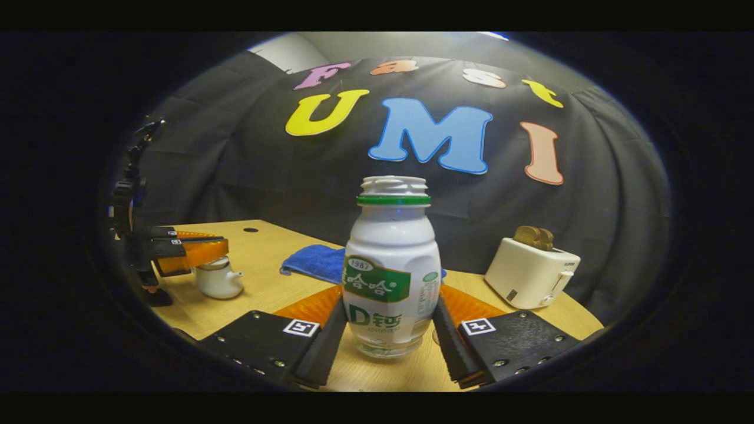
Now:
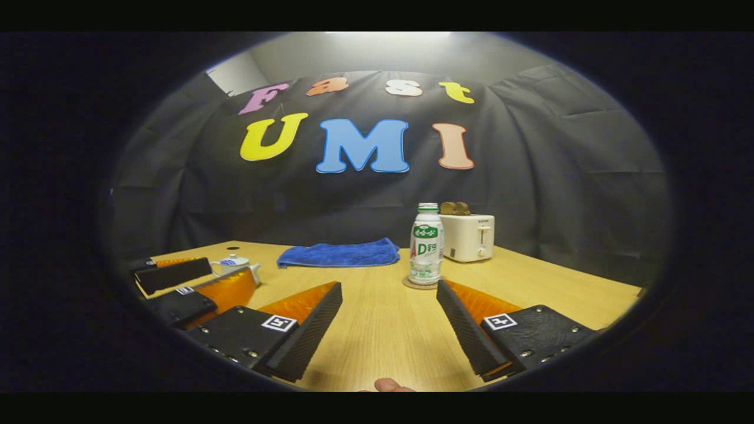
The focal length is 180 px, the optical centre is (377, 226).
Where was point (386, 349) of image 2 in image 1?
out of view
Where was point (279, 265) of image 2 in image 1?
[282, 269]
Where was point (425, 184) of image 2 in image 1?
[501, 195]
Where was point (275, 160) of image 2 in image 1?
[323, 137]
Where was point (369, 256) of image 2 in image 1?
hidden
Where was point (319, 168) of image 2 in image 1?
[372, 153]
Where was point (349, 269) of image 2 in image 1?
hidden
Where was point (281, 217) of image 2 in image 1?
[317, 203]
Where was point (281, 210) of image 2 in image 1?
[319, 196]
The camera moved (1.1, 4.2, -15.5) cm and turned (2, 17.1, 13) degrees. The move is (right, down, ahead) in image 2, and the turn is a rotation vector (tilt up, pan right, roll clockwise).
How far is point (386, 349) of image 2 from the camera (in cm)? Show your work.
In image 1: out of view, so can't triangulate
Depth ~ 15.7 cm
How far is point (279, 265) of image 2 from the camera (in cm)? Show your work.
In image 1: (282, 269)
Lens distortion: too large to triangulate
Depth ~ 41.6 cm
